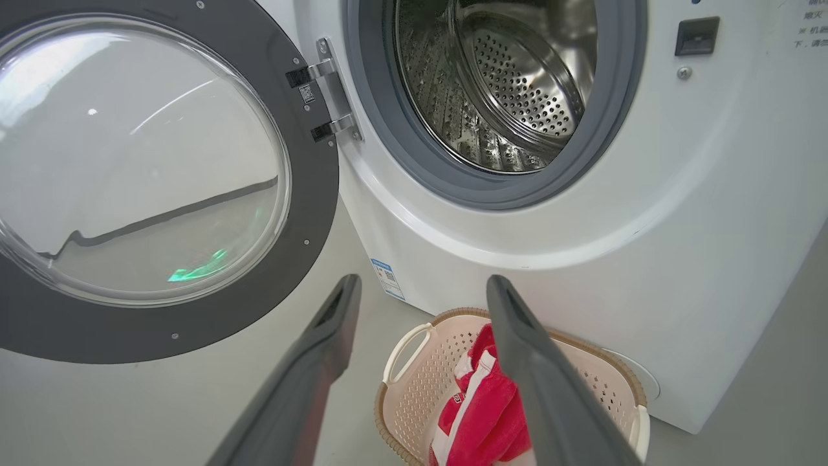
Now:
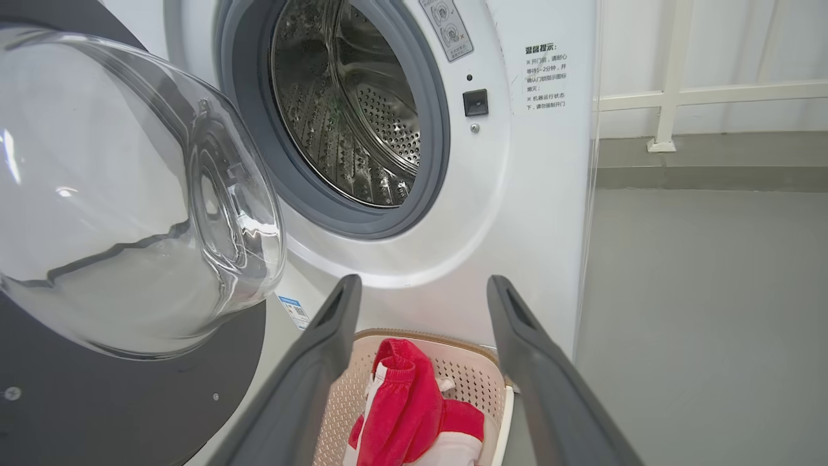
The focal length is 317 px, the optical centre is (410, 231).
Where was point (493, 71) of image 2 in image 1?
out of view
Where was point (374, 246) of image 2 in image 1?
[490, 218]
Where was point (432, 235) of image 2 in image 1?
[572, 213]
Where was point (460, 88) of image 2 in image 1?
[677, 15]
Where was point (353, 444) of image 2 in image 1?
[444, 428]
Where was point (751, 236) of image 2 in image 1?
out of view
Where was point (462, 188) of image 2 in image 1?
[637, 156]
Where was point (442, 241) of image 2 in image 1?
[584, 221]
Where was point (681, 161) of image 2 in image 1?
out of view
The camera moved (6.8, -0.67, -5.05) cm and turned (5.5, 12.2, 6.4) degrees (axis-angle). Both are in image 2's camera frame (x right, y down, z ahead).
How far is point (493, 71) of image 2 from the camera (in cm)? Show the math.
In image 1: out of view, so can't triangulate
Depth ≈ 27.3 cm
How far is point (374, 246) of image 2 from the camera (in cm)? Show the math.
In image 1: (490, 218)
Lens distortion: small
With the camera's turn undone = (490, 218) rotated by (-5.5, -12.2, -6.4) degrees = (421, 244)
Parallax in x = 421 - 374 = 47 px
Pixels from centre = 421 - 410 = 11 px
Depth = (focal length * move right - pixels from centre * move ahead) / parallax = (317 * 6.8 - 11 * (-5.05)) / 47 = (2155.6 - (-55.55)) / 47 = 2211.15 / 47 = 47.0 cm
